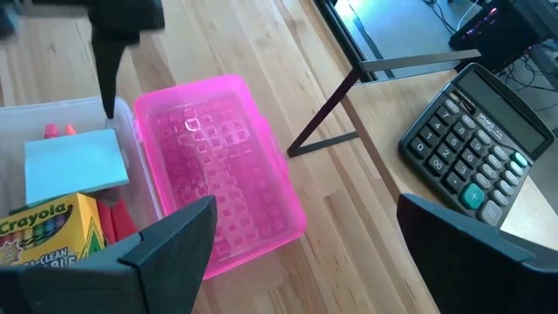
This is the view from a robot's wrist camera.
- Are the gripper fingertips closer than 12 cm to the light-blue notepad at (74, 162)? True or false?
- false
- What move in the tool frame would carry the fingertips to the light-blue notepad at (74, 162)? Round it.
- left: 20 cm, then down: 4 cm, then forward: 15 cm
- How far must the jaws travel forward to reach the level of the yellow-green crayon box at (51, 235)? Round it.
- 9 cm
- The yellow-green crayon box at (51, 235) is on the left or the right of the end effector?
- left
